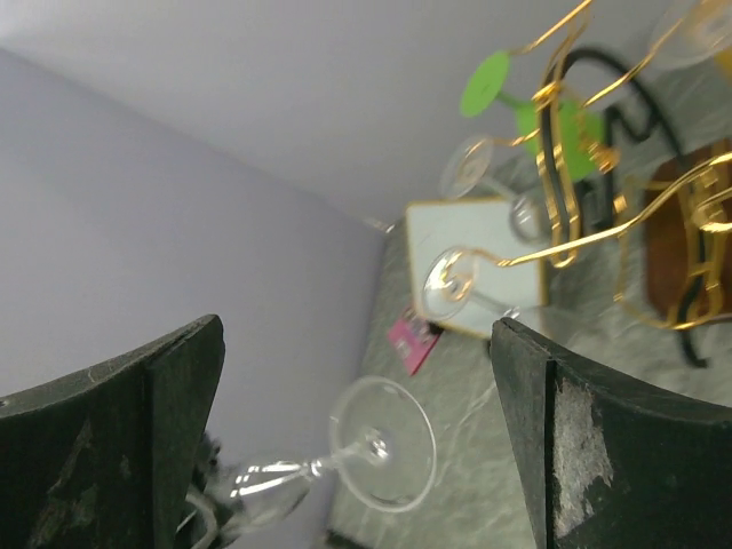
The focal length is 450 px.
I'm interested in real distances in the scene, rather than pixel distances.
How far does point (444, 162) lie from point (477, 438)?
1.707ft

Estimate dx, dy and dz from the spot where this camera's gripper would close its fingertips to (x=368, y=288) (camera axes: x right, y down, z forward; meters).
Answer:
(-0.011, 0.026, 0.968)

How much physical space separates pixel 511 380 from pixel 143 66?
901mm

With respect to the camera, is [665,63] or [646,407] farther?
[665,63]

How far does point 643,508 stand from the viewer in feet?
0.231

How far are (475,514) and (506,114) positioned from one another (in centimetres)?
61.6

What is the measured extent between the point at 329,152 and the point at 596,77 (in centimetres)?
50.6

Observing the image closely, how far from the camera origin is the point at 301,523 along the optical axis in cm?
89.7

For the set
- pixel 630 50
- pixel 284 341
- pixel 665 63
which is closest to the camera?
pixel 665 63

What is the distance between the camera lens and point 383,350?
96.4 centimetres

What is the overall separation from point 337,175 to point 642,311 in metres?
0.678

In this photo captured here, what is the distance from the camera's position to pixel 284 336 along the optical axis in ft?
3.185

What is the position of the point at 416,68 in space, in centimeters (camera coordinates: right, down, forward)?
(6.6, -31.7, 69.8)

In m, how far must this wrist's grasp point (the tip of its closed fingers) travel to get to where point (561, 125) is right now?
0.287

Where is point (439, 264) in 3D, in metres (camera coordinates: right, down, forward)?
(0.059, -0.006, 0.408)

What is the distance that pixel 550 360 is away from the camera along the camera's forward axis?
104mm

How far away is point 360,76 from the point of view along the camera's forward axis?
73.3 centimetres

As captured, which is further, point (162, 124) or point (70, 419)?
point (162, 124)

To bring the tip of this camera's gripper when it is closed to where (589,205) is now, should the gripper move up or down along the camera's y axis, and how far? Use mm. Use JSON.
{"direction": "up", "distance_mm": 69}

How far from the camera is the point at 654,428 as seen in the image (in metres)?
0.066

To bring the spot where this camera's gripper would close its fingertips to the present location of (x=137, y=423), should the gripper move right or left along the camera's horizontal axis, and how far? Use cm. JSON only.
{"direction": "left", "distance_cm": 4.5}

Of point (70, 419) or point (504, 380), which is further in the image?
point (504, 380)

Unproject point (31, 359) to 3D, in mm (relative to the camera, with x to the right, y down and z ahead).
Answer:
(-563, 145, 729)

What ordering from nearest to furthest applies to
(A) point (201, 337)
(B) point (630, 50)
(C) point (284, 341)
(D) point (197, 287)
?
(A) point (201, 337) < (B) point (630, 50) < (D) point (197, 287) < (C) point (284, 341)

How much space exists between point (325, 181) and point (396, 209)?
18.5 centimetres

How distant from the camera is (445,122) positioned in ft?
2.616

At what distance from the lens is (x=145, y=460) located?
0.310ft
